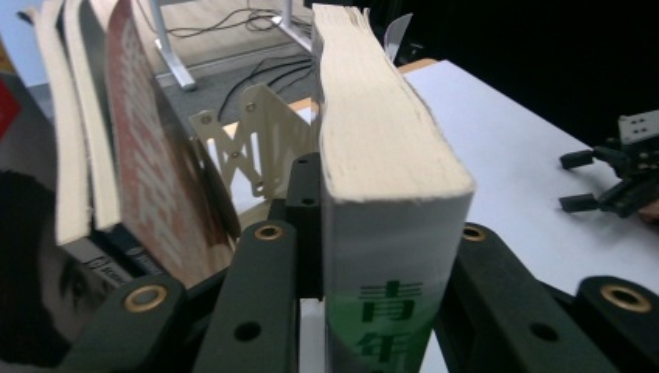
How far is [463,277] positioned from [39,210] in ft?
0.77

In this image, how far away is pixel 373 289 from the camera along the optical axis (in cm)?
6.1

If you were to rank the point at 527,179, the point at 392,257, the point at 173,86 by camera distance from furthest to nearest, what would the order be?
the point at 173,86
the point at 527,179
the point at 392,257

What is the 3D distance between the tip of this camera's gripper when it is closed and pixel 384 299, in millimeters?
52

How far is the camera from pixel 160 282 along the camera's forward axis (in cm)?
6.4

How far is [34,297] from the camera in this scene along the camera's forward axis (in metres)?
0.17

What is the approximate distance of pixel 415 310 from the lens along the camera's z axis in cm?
6.5

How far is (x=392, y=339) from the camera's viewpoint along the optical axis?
0.07m

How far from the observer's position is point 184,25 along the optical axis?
2101 mm

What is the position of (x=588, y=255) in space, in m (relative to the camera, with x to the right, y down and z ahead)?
(0.329, 0.088, 0.423)

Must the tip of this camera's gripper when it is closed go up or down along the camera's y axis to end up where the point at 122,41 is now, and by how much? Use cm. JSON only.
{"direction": "up", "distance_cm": 8.7}

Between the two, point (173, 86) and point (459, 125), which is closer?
point (459, 125)

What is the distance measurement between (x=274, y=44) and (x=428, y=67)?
5.163ft

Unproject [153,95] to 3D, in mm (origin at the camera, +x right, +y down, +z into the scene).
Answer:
(-113, -58, 216)

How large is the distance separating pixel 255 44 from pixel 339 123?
2.18m

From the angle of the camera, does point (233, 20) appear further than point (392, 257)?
Yes

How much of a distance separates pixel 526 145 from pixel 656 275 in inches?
9.51

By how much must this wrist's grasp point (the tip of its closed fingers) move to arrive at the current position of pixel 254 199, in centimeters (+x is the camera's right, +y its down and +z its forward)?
(-10.5, 1.0, 31.8)

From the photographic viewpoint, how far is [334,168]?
56mm

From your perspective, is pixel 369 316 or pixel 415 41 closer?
pixel 369 316

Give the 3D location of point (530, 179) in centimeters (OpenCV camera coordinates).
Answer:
(30.4, -1.0, 50.4)

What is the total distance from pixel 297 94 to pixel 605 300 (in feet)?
5.78

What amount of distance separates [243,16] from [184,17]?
1.234 feet

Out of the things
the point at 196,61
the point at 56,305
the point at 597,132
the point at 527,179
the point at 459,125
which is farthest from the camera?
the point at 196,61

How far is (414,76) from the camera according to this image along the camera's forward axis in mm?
669

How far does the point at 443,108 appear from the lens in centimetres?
60.7

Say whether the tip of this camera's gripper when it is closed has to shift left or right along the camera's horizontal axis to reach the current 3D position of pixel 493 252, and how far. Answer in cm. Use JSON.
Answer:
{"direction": "right", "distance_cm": 2.6}
